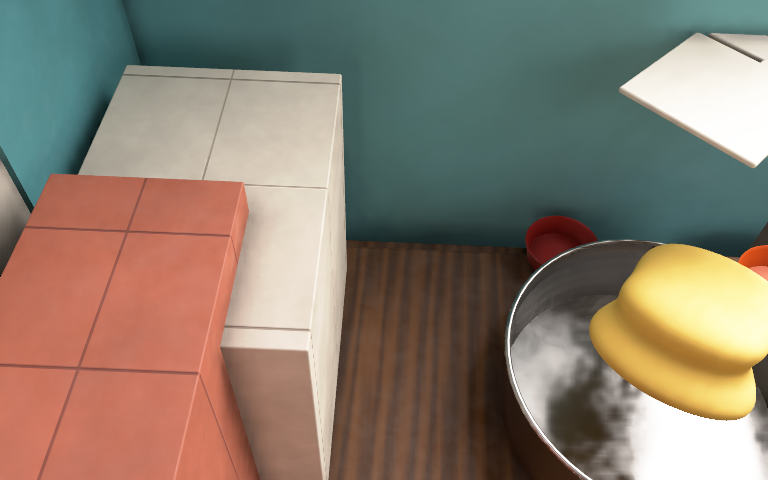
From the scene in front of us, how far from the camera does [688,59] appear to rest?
126.4cm

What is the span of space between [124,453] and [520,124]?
1088 mm

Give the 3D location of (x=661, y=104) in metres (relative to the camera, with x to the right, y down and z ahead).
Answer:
(0.474, -0.231, 1.180)

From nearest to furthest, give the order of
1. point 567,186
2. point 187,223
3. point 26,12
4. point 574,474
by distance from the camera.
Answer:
1. point 187,223
2. point 26,12
3. point 574,474
4. point 567,186

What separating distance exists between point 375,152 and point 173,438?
0.98 meters

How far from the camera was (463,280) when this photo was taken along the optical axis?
1.63m

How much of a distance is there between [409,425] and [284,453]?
35.6 cm

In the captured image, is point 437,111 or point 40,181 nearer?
point 40,181

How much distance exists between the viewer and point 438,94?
57.30 inches

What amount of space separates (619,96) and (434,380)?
71.0cm

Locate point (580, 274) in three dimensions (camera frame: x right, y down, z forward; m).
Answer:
(0.436, 0.077, 1.533)

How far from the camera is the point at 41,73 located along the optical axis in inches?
40.29

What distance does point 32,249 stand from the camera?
87.4 cm

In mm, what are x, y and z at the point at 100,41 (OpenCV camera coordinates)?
(-502, -352, 1224)

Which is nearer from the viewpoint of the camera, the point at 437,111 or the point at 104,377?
the point at 104,377

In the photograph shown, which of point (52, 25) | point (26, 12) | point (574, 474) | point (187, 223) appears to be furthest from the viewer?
point (574, 474)

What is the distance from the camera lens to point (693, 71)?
1.24 metres

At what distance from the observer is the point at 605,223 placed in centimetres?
175.1

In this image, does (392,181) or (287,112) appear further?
(392,181)

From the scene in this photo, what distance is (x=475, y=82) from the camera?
4.686 ft

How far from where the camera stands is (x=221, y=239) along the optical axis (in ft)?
2.92

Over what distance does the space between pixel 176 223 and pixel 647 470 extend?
101.0 centimetres

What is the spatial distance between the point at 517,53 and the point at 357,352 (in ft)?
2.31
